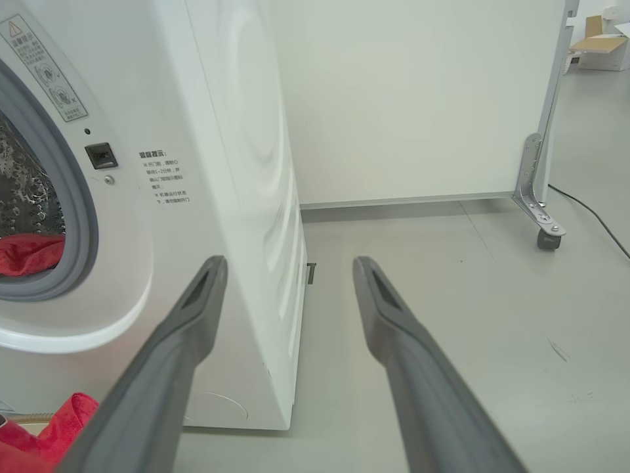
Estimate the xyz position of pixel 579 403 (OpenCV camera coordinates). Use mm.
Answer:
(410, 260, 512)

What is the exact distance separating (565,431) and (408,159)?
0.644 metres

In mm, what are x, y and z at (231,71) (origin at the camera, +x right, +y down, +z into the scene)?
(-85, -166, 326)

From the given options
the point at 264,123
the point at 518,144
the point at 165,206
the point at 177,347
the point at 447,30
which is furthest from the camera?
the point at 518,144

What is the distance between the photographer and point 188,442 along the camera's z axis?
1.578 feet

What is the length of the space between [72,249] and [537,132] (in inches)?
38.75

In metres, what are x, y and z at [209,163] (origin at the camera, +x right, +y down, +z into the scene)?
(-0.084, -0.058, 0.250)

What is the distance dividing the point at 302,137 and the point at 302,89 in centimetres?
11.3

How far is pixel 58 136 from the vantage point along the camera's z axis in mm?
248

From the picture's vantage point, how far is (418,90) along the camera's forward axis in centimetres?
79.7

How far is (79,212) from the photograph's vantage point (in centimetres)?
28.0

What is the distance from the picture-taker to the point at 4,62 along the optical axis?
21.9 cm

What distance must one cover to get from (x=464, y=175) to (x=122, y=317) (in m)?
0.862

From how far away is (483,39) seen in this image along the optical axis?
744mm

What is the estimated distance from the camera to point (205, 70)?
0.842 feet

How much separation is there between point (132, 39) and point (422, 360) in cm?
24.3

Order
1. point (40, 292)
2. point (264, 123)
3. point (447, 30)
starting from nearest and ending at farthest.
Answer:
point (40, 292) < point (264, 123) < point (447, 30)

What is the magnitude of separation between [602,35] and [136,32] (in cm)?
349.6

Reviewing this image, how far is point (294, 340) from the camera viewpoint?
560 mm

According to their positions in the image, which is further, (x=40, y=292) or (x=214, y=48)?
(x=40, y=292)

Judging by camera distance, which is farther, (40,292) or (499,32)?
(499,32)

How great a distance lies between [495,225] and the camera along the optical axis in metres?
0.924

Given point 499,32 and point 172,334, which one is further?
point 499,32
